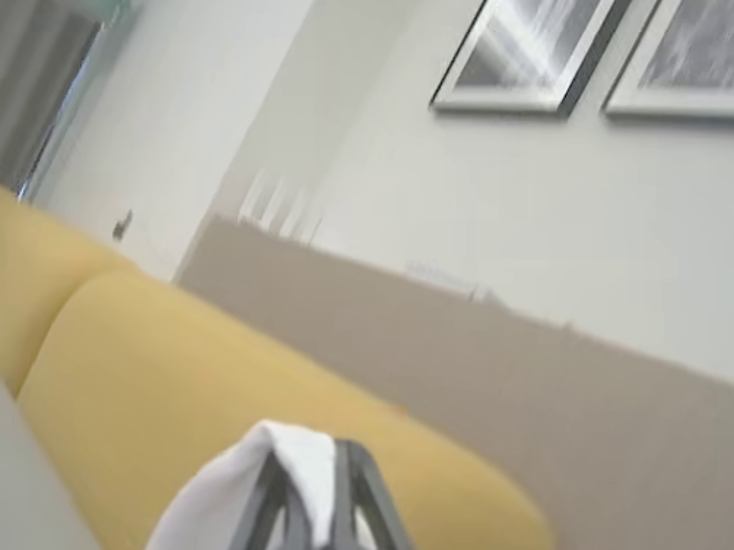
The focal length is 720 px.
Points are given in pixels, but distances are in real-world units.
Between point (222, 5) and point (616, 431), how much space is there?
2087mm

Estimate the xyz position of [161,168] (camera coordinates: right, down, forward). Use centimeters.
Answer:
(-64.2, -32.7, 226.5)

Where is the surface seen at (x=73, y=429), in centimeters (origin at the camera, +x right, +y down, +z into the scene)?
(-49.9, 25.9, 115.8)

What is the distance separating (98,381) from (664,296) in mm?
956

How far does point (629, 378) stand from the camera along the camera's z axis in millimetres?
904

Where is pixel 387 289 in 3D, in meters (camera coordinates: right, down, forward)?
(0.035, 0.028, 1.292)

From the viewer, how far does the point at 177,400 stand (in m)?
0.980

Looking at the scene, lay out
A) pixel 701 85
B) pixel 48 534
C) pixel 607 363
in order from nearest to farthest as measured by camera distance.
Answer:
1. pixel 48 534
2. pixel 607 363
3. pixel 701 85

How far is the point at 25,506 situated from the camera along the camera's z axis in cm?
80.9

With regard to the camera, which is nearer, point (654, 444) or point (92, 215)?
point (654, 444)

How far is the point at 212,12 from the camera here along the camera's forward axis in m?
2.527

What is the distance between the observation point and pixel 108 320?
4.190ft

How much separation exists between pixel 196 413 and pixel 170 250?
1.107m

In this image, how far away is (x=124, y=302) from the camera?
51.22 inches

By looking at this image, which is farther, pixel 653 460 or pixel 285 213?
pixel 285 213

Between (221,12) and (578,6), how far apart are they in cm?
125.8

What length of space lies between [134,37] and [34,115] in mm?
722

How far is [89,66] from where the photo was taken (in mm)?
3419

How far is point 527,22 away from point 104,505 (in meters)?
1.398

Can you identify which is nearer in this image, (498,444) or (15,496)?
(15,496)

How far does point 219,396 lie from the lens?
92.3cm

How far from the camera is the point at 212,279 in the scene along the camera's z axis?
69.69 inches

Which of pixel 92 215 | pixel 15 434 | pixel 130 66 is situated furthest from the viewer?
pixel 130 66
